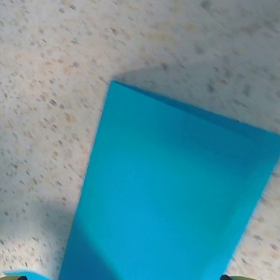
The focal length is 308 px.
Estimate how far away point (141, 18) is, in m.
0.153
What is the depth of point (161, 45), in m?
0.151
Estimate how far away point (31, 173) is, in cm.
21.5
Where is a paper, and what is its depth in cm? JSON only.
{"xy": [173, 213], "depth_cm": 15.5}
